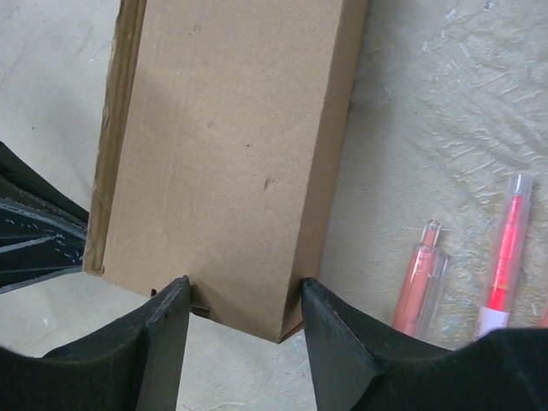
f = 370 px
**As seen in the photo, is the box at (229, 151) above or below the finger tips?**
Above.

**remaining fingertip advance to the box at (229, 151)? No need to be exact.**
35 mm.

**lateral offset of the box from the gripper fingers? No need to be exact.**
6 mm left.

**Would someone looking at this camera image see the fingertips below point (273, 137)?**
Yes.

